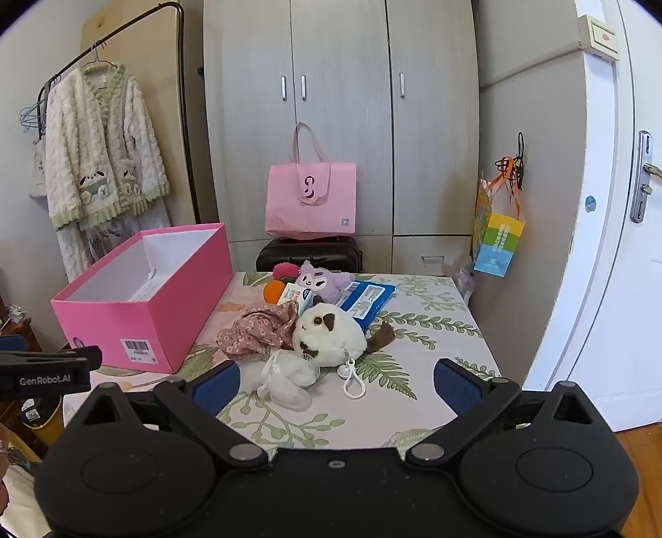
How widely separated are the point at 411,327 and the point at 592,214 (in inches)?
19.43

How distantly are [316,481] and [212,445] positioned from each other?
0.02 meters

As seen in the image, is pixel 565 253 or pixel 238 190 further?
pixel 238 190

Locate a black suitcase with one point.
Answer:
(308, 252)

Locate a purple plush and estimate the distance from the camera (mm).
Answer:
(324,279), 450 mm

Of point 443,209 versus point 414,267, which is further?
point 414,267

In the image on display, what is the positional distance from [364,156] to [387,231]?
306mm

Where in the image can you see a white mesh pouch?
[286, 378]

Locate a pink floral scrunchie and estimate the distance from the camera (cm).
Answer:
(261, 328), 31.1 cm

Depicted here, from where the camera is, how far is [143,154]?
0.97 metres

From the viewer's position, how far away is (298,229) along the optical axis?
1.02m

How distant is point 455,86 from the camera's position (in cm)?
88.9

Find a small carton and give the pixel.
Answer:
[295,296]

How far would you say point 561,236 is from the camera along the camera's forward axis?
555 mm

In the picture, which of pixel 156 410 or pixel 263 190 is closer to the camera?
pixel 156 410

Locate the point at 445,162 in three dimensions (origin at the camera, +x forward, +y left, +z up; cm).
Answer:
(103.7, -41.3, 49.1)

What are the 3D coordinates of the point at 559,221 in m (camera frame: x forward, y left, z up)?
(0.556, -0.509, 0.162)

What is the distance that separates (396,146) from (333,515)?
3.786 feet

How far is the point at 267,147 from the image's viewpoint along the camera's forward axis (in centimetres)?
102.9

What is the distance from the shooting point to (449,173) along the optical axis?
1059 millimetres

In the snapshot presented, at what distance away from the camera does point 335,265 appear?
101.2 centimetres

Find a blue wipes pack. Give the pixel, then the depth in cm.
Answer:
(366, 302), 45.4 cm

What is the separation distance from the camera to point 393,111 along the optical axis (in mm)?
955
